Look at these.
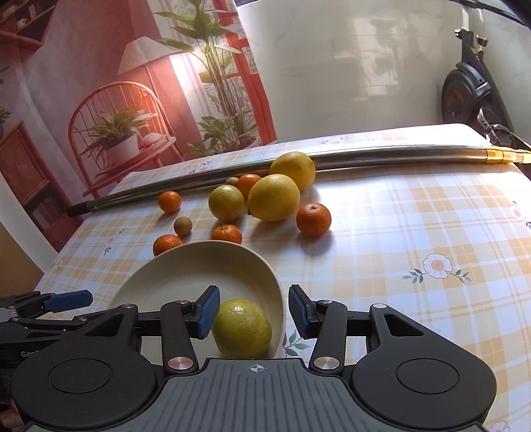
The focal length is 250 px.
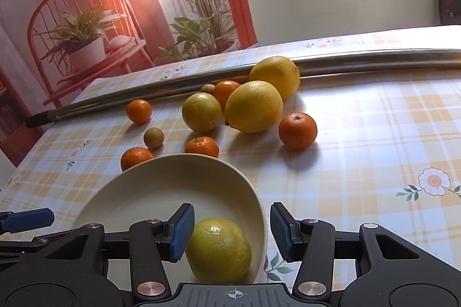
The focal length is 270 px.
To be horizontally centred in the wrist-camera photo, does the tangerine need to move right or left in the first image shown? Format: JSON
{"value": "right"}
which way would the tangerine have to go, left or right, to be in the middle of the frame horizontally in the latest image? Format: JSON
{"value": "right"}
